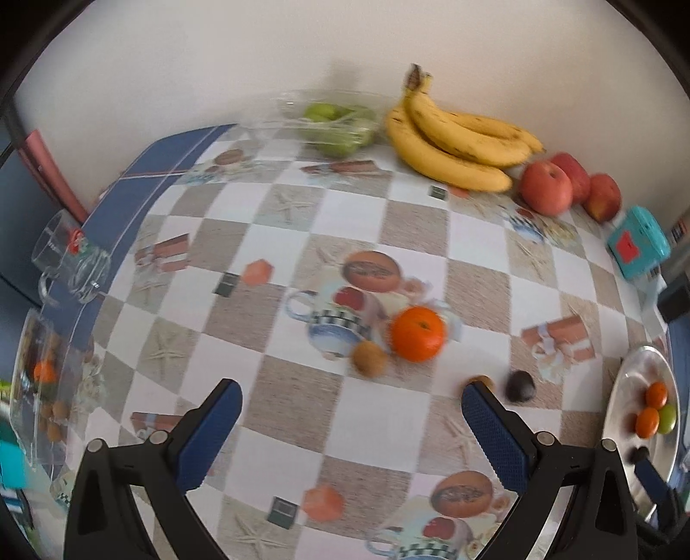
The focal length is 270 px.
> Check whether the distance from the camera to point <495, 193> is below 6.6 inches. Answer yes or no.
No.
> I want to know how far point <224, 170> is from the camera.
~12.1 inches.
> nearer the camera? point <316, 238> or point <423, 383>
Point <423, 383>.
> Give me the range from the camera to point <401, 383>.
~7.4 inches.
> is point <475, 502> further away than 4 inches from cam
Answer yes or no.
Yes.
> How far is it from point <401, 383> over to point <475, 502>?
~4.6 inches.
> What is the distance between the camera and point <401, 492>?
~6.0 inches.
> What's the straight distance from point <495, 193> over to point <224, 170>?
~14.3 inches.
